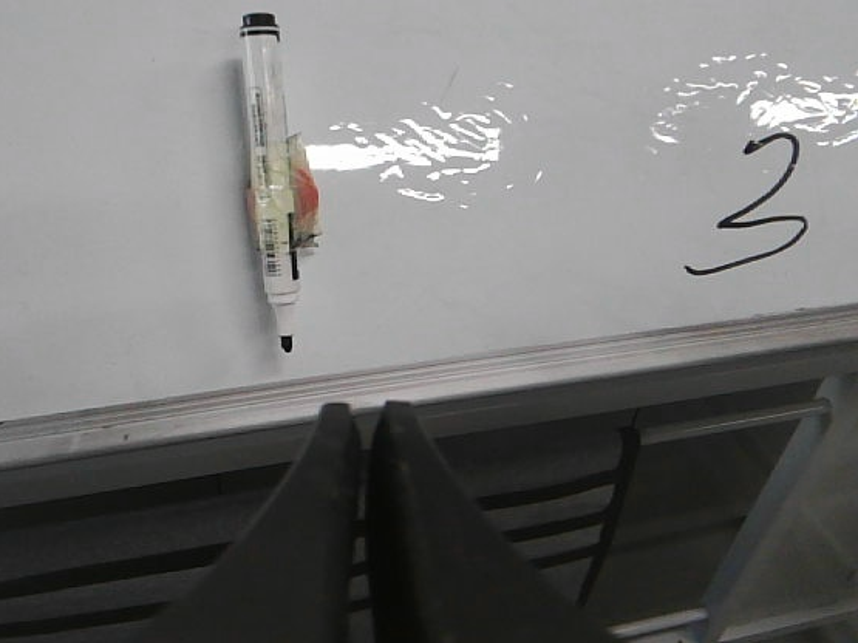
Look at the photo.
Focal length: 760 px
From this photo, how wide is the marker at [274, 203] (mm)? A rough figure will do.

15

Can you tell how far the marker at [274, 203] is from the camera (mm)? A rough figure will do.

302

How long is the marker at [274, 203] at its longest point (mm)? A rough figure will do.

136

